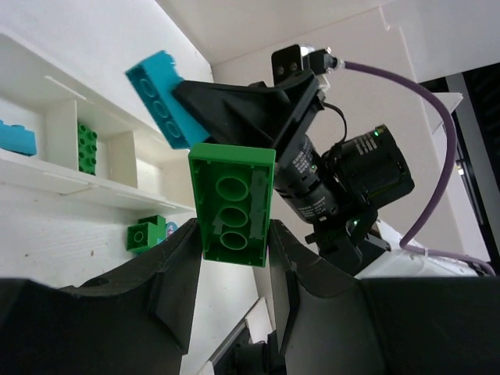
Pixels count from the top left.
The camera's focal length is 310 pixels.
hand lined up w/ the cyan lego at (x=153, y=77) to within 2.5 centimeters? Reply YES or NO.
NO
you're the gripper. is the small green brick at (x=141, y=234) less than 50 centimeters from your fingertips? Reply YES or NO.
YES
Compute the lateral displacement of the dark green lego at (x=231, y=176) from the center of the fingertips. Report lengths in centimetres.
left: 0.2 centimeters
In this picture, how far from the camera is the cyan lego at (x=153, y=77), in centimetres?
19.1 centimeters
